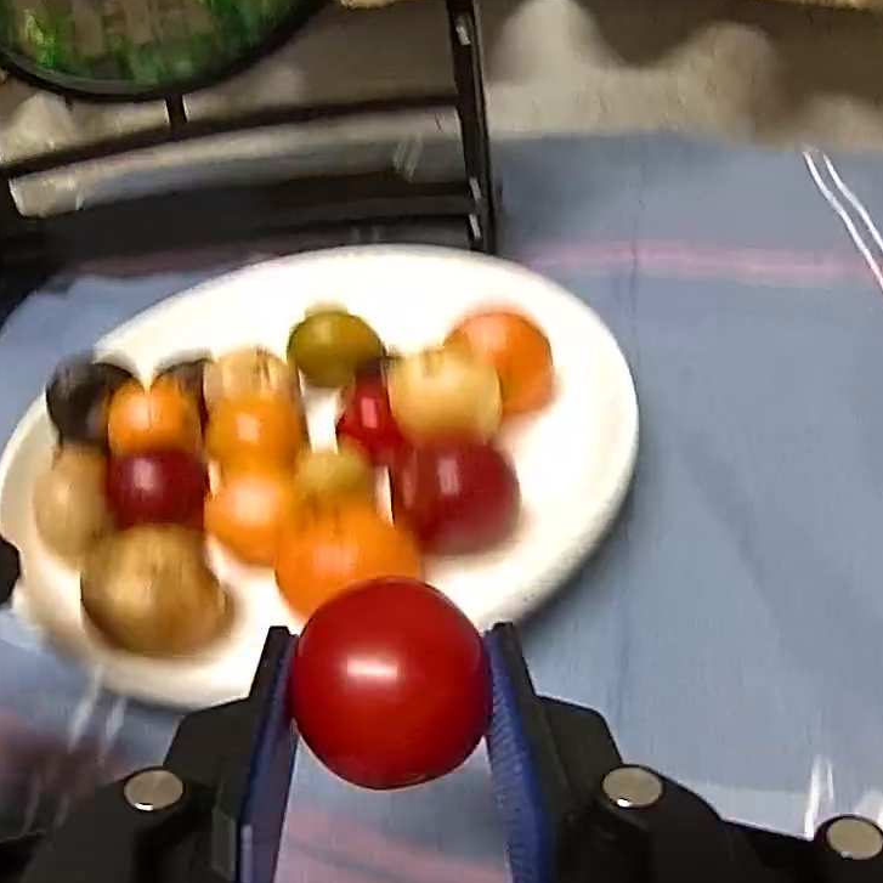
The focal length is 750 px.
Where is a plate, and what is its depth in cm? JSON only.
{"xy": [571, 452], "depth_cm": 26.5}
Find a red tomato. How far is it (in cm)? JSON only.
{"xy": [389, 666], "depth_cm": 10.4}
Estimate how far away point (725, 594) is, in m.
0.22
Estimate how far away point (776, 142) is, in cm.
86.9
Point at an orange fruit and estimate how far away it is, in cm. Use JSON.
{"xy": [254, 430], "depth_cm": 27.1}
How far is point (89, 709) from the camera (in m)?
0.23
